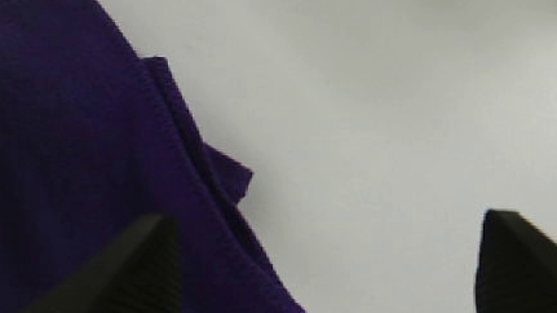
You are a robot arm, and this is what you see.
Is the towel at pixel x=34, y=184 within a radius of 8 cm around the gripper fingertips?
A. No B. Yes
A
